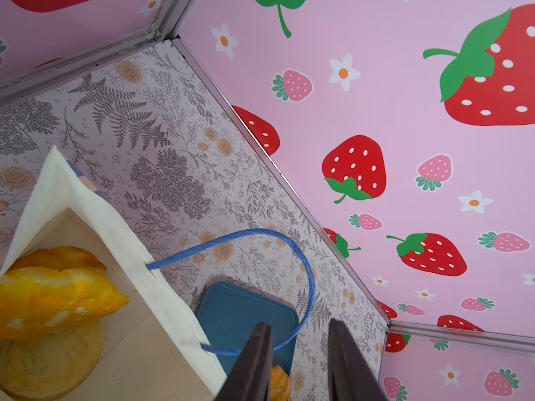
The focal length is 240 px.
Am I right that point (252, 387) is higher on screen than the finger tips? No.
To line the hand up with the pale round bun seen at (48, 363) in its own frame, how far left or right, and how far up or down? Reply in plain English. Aligning the claw with the pale round bun seen at (48, 363) in the gripper's own frame takes 11.2 inches to the left and 7.6 inches down.
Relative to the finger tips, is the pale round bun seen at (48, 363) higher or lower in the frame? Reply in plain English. The pale round bun seen at (48, 363) is lower in the frame.
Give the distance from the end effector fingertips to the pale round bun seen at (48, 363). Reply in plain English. The pale round bun seen at (48, 363) is located 14.1 inches from the end effector's fingertips.
